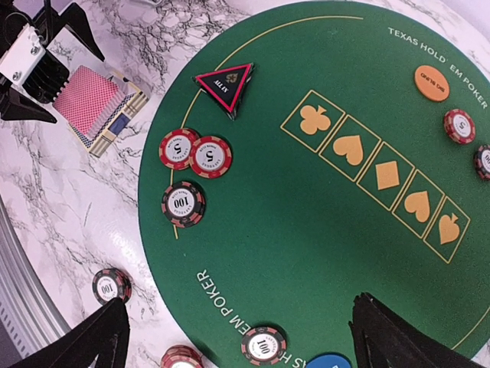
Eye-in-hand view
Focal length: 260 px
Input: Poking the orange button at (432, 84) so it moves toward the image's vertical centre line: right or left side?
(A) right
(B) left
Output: (A) right
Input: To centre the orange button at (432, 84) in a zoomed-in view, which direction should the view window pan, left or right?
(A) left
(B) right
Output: (B) right
